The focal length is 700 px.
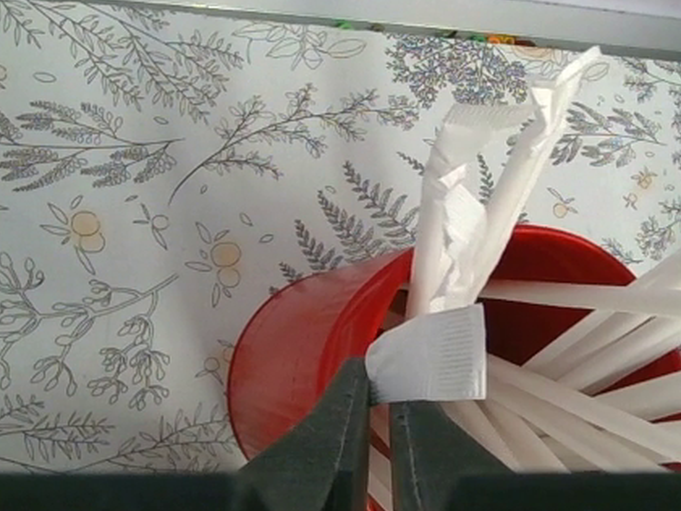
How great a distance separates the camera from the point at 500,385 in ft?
0.674

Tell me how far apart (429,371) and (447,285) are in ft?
0.096

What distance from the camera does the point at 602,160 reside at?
383mm

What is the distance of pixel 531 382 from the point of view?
20.2 cm

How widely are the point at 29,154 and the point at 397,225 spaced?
16.1 cm

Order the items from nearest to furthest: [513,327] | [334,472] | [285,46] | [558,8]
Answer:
[334,472]
[513,327]
[285,46]
[558,8]

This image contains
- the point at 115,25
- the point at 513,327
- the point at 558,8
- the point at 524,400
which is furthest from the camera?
the point at 558,8

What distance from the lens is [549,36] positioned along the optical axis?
38.2 cm

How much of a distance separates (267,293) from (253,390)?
0.186 feet

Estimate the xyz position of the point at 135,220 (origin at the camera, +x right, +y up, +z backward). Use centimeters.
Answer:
(-8.5, 1.4, -29.7)

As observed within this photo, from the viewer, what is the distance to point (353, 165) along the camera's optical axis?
333mm

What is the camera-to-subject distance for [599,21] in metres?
0.395

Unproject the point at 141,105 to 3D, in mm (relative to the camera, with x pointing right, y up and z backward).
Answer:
(-84, 63, -304)

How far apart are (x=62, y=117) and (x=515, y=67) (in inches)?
8.88

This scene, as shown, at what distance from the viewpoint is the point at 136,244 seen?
0.297 meters

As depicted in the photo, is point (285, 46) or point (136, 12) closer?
point (136, 12)

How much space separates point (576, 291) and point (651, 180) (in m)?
0.248

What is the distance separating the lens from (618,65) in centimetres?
39.5

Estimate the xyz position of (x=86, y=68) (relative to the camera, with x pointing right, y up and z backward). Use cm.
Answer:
(-10.5, 7.7, -29.9)

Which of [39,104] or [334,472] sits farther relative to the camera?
[39,104]

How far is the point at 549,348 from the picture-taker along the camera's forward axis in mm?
205

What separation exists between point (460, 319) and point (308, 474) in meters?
0.048
